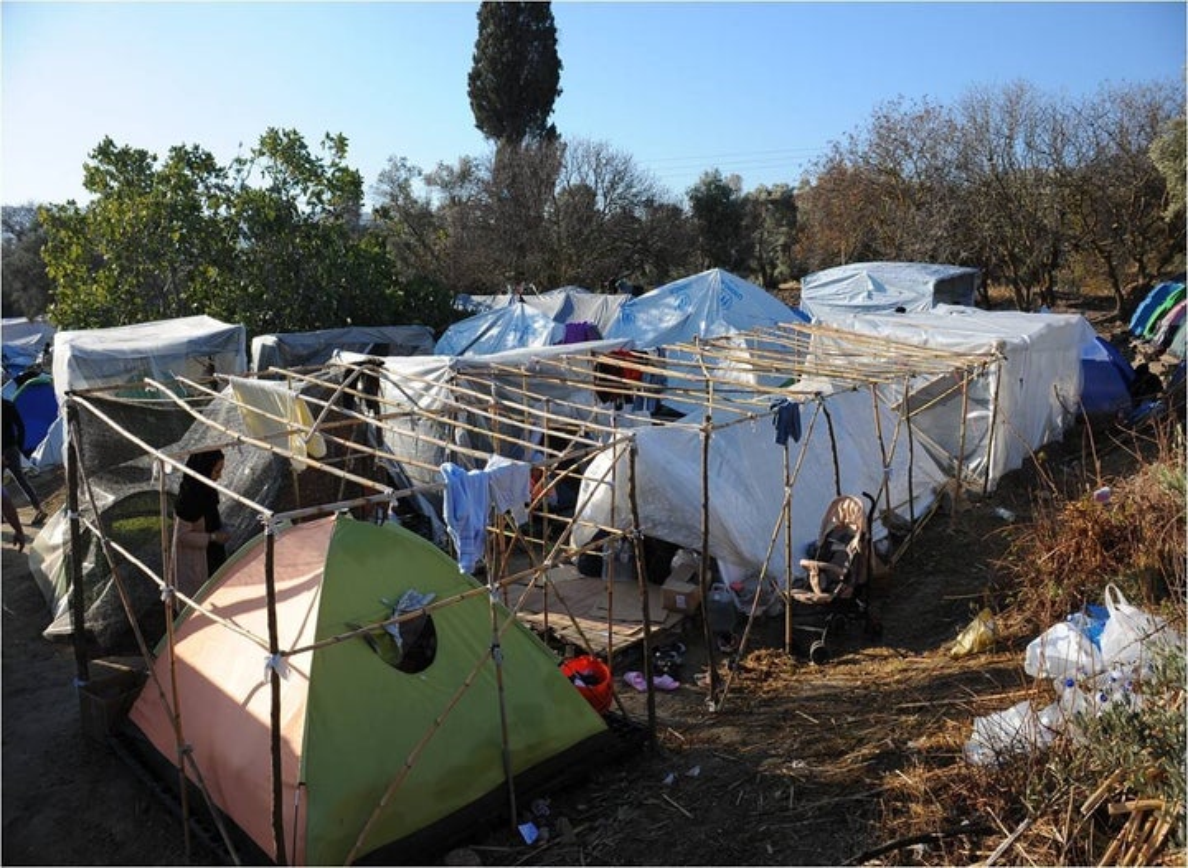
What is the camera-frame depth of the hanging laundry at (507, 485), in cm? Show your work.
Edges: (516, 460), (517, 524)
True size parallel to the image plane ≈ 36.1 cm
Apparent size = √((517 - 516)² + (524 - 460)²) = 64 px
Focal length ≈ 870 px
Distance = focal length × true size / apparent size = 870 × 36.1 / 64 = 490.7 cm
